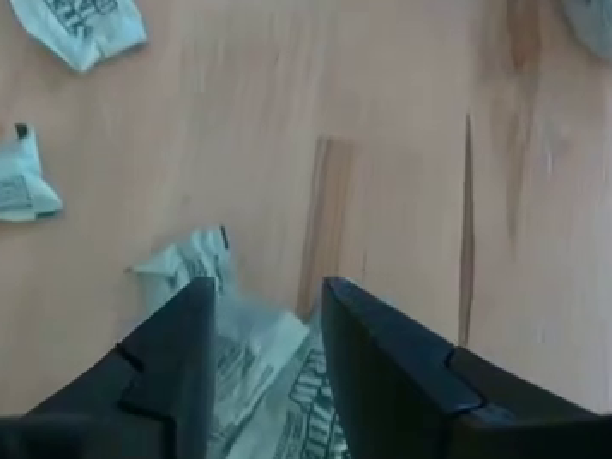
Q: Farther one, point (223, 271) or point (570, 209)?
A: Point (570, 209).
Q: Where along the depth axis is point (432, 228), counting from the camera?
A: 0.16m.
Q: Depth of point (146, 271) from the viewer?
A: 0.14m.
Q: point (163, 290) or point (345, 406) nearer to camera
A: Point (345, 406).
